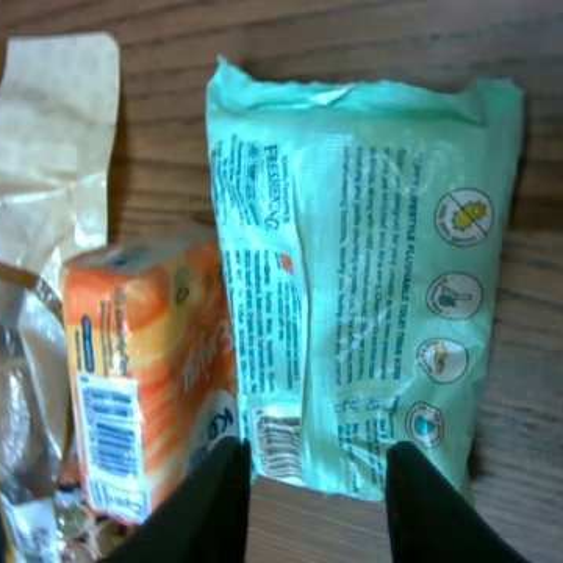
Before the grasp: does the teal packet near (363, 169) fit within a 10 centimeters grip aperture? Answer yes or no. Yes
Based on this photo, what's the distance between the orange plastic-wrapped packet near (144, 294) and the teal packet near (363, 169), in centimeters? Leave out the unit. 5.7
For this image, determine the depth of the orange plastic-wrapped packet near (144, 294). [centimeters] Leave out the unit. 11.5
